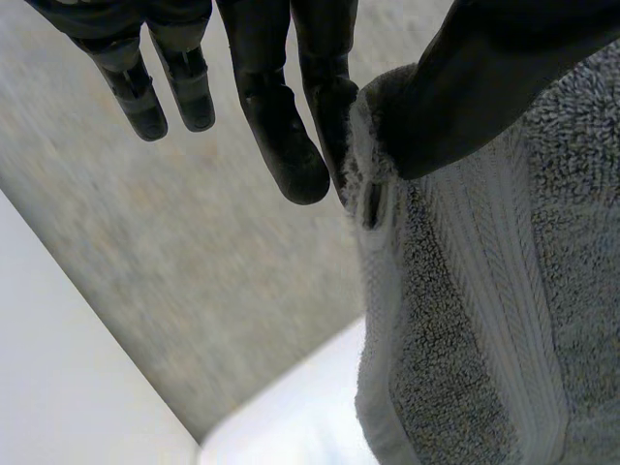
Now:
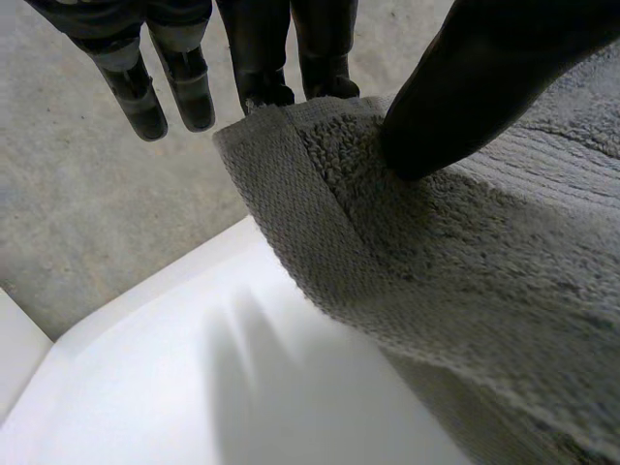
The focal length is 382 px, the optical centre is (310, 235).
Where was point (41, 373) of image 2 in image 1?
out of view
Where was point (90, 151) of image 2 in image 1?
[222, 300]
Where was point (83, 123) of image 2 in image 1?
[217, 282]
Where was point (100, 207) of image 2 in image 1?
[228, 340]
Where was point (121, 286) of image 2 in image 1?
[244, 398]
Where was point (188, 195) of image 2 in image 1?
[290, 324]
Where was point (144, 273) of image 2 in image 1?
[260, 387]
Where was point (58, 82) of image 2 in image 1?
[202, 257]
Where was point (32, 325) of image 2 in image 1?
[186, 432]
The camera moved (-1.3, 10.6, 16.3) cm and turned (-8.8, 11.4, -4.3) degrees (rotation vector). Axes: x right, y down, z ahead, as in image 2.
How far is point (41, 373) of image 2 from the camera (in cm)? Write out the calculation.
Same point in image 1: out of view, so can't triangulate
Estimated depth: about 40.5 cm
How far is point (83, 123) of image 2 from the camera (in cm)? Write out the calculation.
Same point in image 1: (217, 282)
Lens distortion: small
Corrected for the turn = (217, 282) rotated by (8.8, -11.4, 4.3) degrees = (131, 214)
Disparity in y = 214 - 123 = 91 px
Pixels from centre = 214 - 235 = -21 px
Depth = (focal length * move down - pixels from centre * move ahead) / disparity = (382 * 10.6 - (-21) * 16.3) / 91 = (4049.2 - (-342.3)) / 91 = 4391.5 / 91 = 48.3 cm
